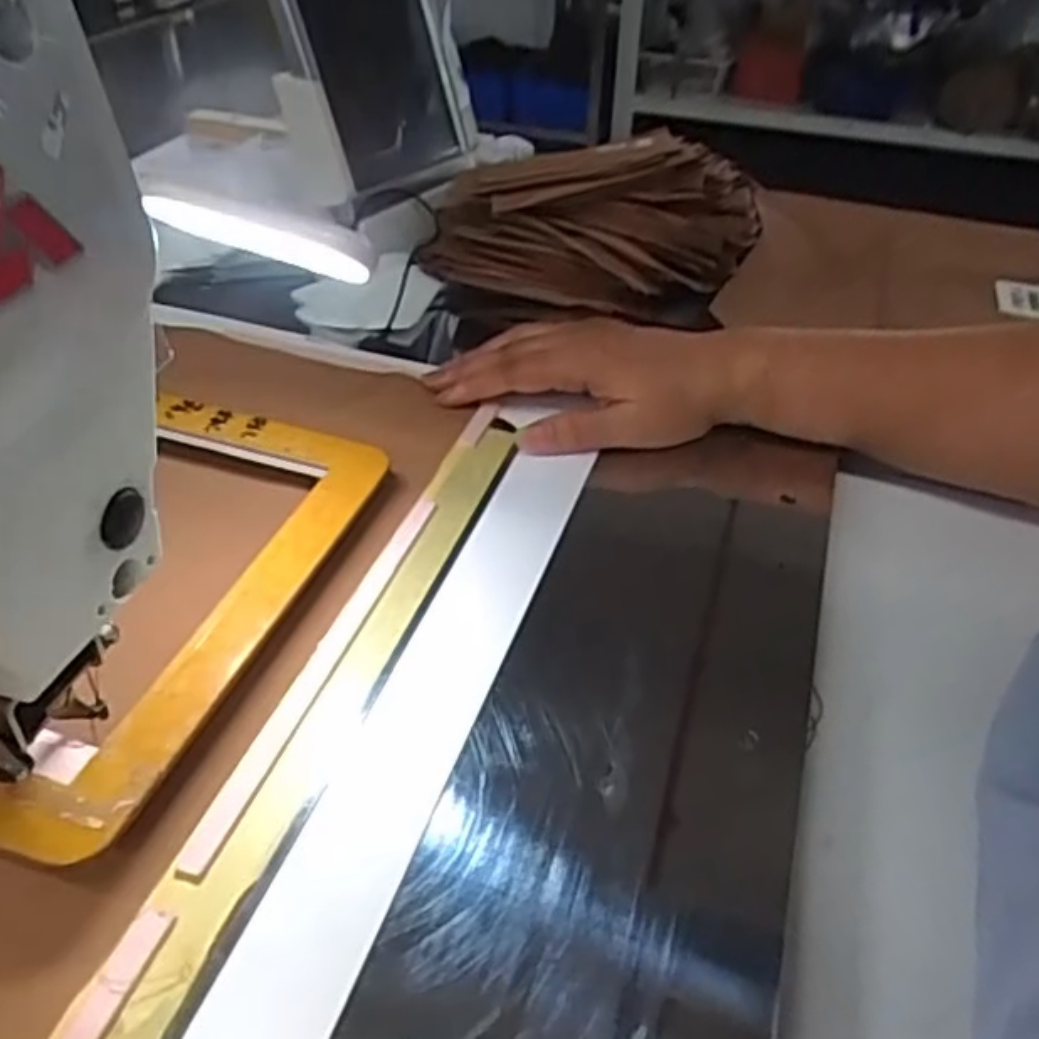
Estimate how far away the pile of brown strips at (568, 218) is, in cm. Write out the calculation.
Edge pixels: (443, 196), (757, 242)
Physical span ≈ 22.7 cm
Span in the image = √((757 − 443)² + (242 − 196)²) = 317 px
Focal length ≈ 940 px
Distance from the camera = focal length × physical span / span in the image = 940 × 22.7 / 317 = 67.3 cm
